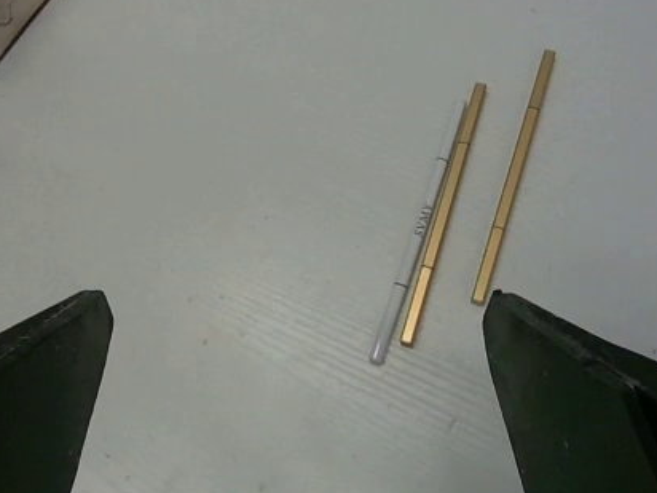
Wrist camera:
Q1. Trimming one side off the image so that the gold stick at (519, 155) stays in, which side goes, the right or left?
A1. Left.

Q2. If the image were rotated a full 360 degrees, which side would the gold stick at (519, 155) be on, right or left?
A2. Right.

